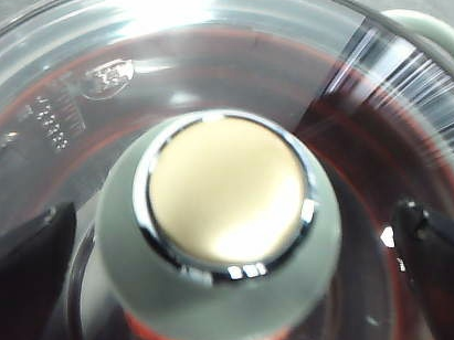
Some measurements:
Q: Is the lid seen at (21, 129) leftwards compared to the claw?
A: Yep.
Q: What's the along-axis gap between the gripper tips and the lid seen at (21, 129)? Report lengths in cm.
A: Roughly 8.4 cm.
